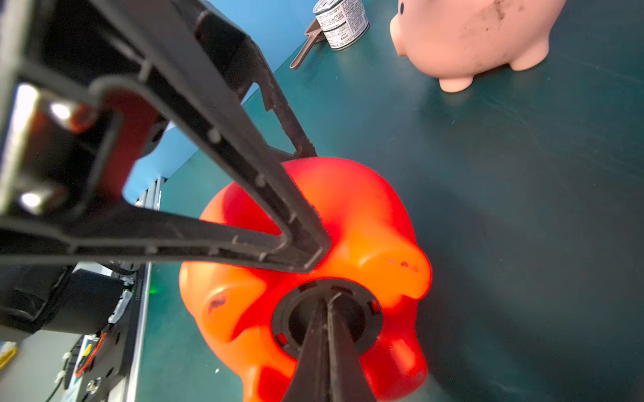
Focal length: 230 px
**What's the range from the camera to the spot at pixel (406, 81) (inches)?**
Roughly 10.1 in.

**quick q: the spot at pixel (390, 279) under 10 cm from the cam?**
yes

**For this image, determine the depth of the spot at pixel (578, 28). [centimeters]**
18.2 cm.

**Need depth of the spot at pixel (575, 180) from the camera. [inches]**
That's 5.1 in.

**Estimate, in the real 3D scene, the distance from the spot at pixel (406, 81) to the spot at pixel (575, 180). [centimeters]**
I'd say 17.6 cm.

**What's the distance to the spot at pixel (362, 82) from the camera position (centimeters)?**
Close to 30.5 cm.

